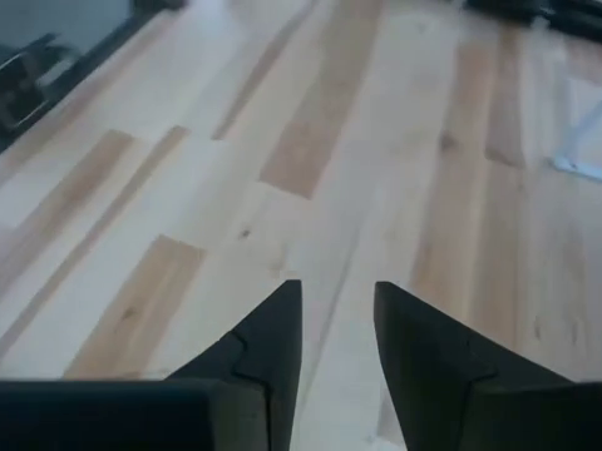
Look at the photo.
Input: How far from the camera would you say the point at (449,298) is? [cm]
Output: ~28.4 centimeters.
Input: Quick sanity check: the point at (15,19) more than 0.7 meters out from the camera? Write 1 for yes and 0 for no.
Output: 0
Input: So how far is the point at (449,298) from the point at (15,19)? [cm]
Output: ~48.0 centimeters.
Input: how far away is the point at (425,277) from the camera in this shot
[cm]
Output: ~29.1 centimeters.
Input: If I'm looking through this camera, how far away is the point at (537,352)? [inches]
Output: ~10.6 inches.
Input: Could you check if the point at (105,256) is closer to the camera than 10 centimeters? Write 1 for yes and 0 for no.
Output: 0
